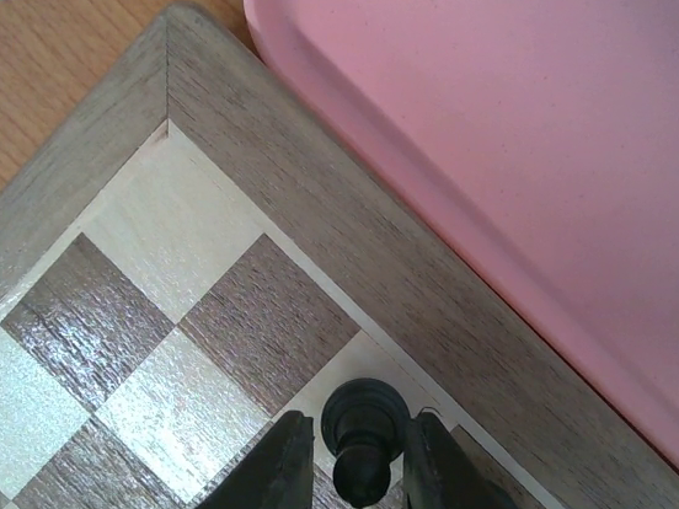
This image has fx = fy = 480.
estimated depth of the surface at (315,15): 12.8 centimetres
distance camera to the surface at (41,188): 11.2 centimetres
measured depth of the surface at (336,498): 10.9 centimetres
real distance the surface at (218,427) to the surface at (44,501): 4.6 centimetres
